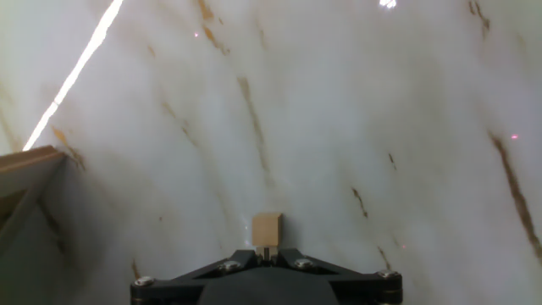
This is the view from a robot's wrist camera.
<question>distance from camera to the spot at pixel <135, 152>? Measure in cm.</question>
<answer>about 30 centimetres</answer>
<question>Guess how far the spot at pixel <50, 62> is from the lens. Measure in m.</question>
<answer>about 0.31 metres</answer>
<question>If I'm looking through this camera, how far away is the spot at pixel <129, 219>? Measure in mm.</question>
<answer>about 300 millimetres</answer>
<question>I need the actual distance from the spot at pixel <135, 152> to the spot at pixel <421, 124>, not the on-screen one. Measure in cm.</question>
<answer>about 21 centimetres</answer>
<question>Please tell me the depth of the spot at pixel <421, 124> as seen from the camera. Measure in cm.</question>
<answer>about 26 centimetres</answer>
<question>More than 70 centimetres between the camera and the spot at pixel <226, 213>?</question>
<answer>no</answer>
